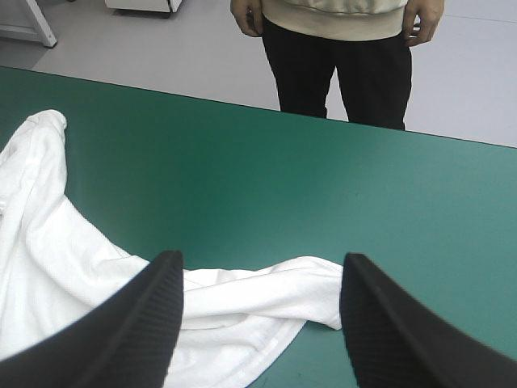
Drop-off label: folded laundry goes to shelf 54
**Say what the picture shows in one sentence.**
The picture shows a gripper over a green table with crumpled white cloth on it, while a person stands on the far side.

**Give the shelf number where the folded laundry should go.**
Shelf 54

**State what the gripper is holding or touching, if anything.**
The gripper's jaws are open and don't appear to be holding anything.

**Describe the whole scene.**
A rumpled piece of white fabric lies on a dark green tabletop, with two dark gripper fingers in the foreground. Behind the table, a person in black trousers and a light-coloured top stands on a grey floor, with their head out of view.

**Could you tell me how far to the left or right the spot located at (98, 283) is from the fingers (cm)?**
20.4 cm to the left.

